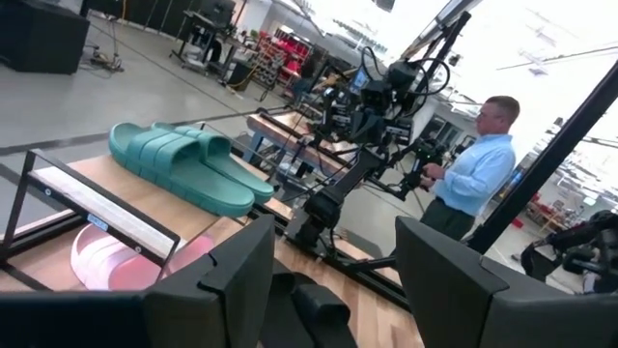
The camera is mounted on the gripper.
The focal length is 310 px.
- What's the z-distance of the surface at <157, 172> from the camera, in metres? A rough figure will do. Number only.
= 0.47
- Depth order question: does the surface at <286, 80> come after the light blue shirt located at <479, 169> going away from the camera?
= yes
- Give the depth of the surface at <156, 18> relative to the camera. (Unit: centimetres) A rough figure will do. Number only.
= 498
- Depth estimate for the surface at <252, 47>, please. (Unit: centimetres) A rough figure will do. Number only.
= 481
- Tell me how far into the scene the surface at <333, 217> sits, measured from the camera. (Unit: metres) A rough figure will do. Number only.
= 0.80
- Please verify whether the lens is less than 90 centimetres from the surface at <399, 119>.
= yes
